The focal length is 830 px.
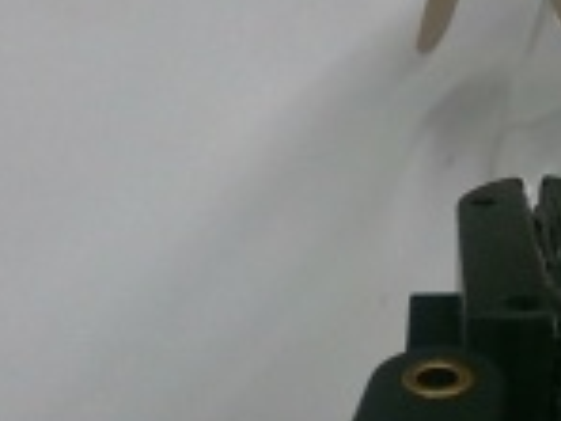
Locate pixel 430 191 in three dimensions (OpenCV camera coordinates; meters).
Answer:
(0.045, -0.006, 0.245)

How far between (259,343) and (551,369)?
0.464 ft

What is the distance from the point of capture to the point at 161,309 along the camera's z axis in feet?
0.730

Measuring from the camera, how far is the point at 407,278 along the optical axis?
0.745 ft

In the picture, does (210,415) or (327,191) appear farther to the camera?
(327,191)

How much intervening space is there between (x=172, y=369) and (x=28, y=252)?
0.052 meters

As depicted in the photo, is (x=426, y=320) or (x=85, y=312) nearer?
(x=426, y=320)

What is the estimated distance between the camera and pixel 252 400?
0.679ft

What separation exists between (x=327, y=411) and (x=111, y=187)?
0.089 meters

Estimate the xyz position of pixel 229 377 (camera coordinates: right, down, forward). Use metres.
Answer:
(-0.012, 0.042, 0.211)

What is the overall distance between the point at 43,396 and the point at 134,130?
0.084m

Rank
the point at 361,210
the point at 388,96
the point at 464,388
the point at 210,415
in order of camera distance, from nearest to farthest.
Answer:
the point at 464,388, the point at 210,415, the point at 361,210, the point at 388,96

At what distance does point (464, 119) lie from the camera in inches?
10.30

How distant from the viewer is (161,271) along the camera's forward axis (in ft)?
0.752

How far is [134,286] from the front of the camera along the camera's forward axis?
0.227 meters

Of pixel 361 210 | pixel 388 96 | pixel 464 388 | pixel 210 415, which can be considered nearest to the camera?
pixel 464 388

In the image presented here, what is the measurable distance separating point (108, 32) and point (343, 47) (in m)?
0.074

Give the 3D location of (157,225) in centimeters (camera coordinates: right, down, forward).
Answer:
(-3.2, 0.4, 23.8)

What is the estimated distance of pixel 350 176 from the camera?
0.814 ft

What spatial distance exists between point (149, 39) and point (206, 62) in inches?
0.79

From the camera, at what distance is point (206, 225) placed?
0.781ft

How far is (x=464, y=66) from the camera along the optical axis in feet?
0.904
